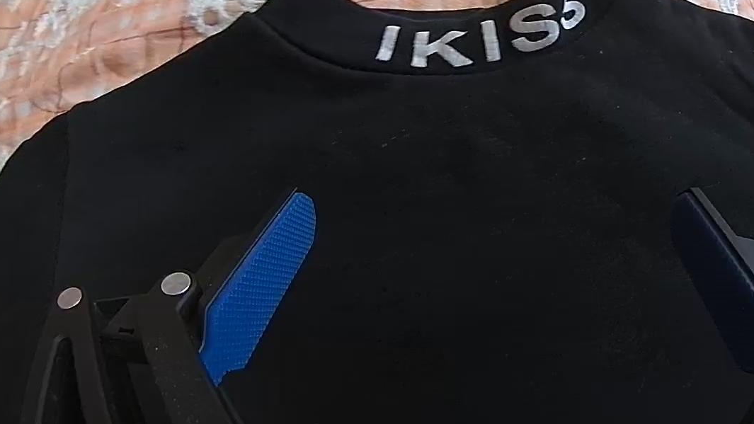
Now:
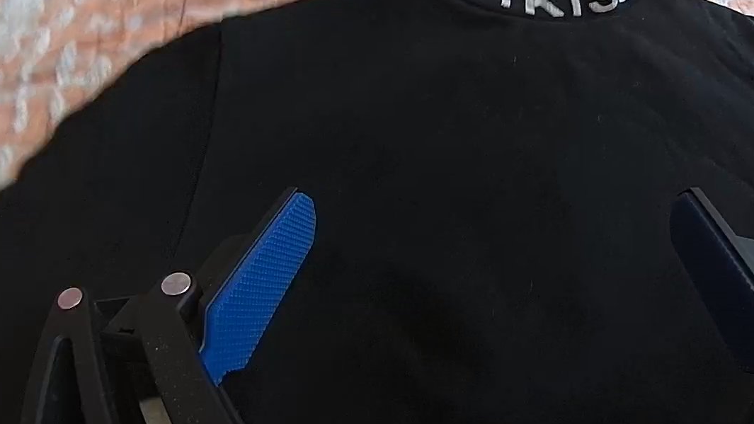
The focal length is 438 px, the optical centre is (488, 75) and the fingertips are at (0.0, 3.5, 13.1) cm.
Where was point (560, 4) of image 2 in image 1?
[466, 47]
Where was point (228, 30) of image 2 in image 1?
[73, 119]
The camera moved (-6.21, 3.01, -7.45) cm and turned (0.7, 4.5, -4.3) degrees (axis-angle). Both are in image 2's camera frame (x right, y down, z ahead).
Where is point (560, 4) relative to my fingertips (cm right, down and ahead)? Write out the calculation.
In image 1: (466, 47)
Lens distortion: small
Corrected for the turn = (466, 47) rotated by (-0.7, -4.5, 4.3) degrees = (433, 49)
Shift in x = 433 - 560 = -127 px
Pixels from centre = 433 - 488 = -55 px
Depth = (focal length × move right - pixels from centre × move ahead) / shift = (438 × (-6.21) - (-55) × (-7.45)) / (-127) = (-2719.98 - 409.75) / (-127) = -3129.73 / (-127) = 24.6 cm
Right of the camera = (x - centre x) × depth / focal length = (560 - 488) × 24.6 / 438 = 4.0 cm
Down from the camera = (y - centre y) × depth / focal length = (4 - 75) × 24.6 / 438 = -4.0 cm
Offset = (right, down, depth) - fingertips = (4.0, -4.0, 24.6) - (0.0, 3.5, 13.1) = (4.0, -7.5, 11.5) cm
Would closing now pinch that exact spot? no
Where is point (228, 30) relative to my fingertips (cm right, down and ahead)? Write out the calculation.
In image 1: (73, 119)
Lens distortion: too large to triangulate
Depth ≈ 18.2 cm
Right of the camera ≈ -12.4 cm
Down from the camera ≈ -2.2 cm
Offset = (right, down, depth) - fingertips = (-12.4, -2.2, 18.2) - (0.0, 3.5, 13.1) = (-12.4, -5.7, 5.1) cm
Would closing now pinch that exact spot? no
